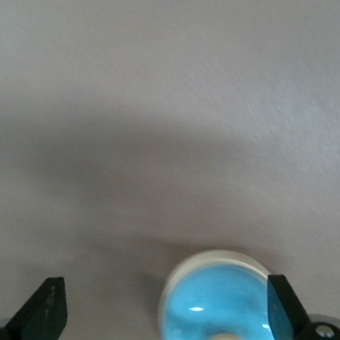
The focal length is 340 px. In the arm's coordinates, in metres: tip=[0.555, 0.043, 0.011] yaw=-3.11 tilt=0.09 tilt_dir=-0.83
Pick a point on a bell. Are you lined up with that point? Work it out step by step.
Bell: pixel (215, 315)
Going straight down, the gripper lands at: (166, 281)
Gap right in the picture ≈ 0.023 m
Gap up in the picture ≈ -0.010 m
Picture right, in the arm's axes = (cos(yaw), sin(yaw)) = (cos(-3.11), sin(-3.11)) = (-1.000, -0.032)
Picture up, in the arm's axes = (-sin(yaw), cos(yaw)) = (0.032, -1.000)
Move = gap right × picture right + gap up × picture up = 0.023 × (-1.000, -0.032) + (-0.010) × (0.032, -1.000) = (-0.023, 0.009) m
Target = tip + move = (0.555, 0.043) + (-0.023, 0.009) = (0.532, 0.052) m
Distance to move = √((-0.023)² + 0.009²) = 0.025 m
Lined up (within 0.02 m)? 0.025 ≥ 0.02, so no
